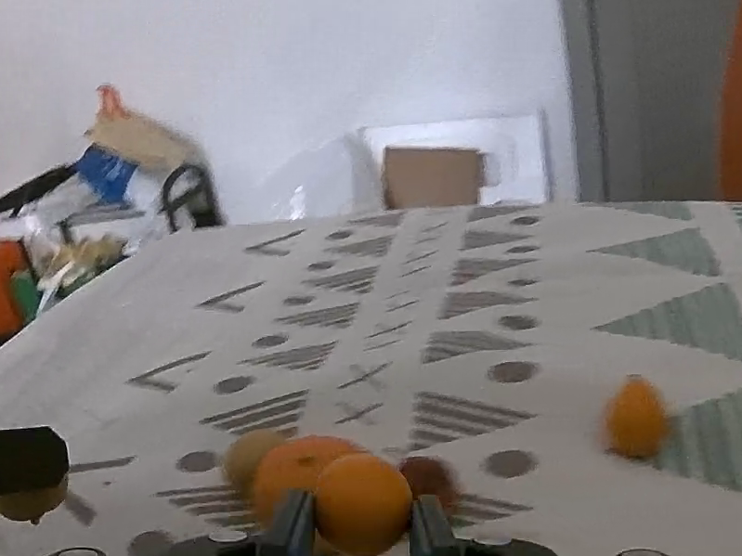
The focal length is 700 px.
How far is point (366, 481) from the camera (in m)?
0.126
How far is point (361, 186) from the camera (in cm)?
164.2
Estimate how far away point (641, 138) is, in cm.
150.4
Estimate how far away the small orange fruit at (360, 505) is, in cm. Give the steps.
True size ≈ 1.8 cm
Opposite edges: (316, 505), (411, 505)
Apparent size = 411 - 316 = 95 px
Distance from the camera = focal length × true size / apparent size = 700 × 1.8 / 95 = 13.3 cm
